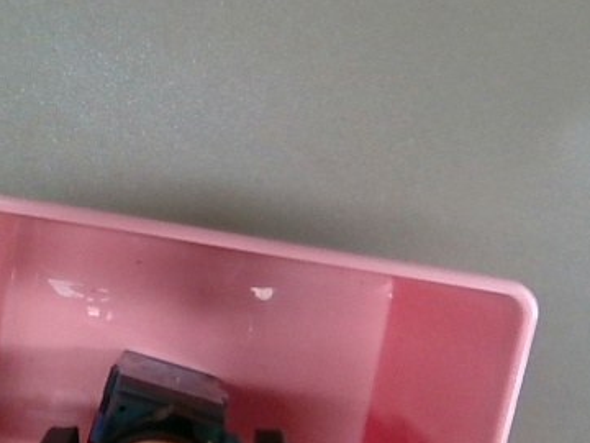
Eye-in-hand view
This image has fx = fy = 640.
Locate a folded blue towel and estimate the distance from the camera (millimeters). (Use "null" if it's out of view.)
null

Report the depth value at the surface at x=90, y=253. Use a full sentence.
Judging by eye, the surface at x=90, y=253 is 199 mm from the camera.

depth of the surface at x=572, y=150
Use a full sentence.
The range from the camera to the surface at x=572, y=150 is 230 mm.

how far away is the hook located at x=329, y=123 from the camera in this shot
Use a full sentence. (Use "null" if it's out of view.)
null

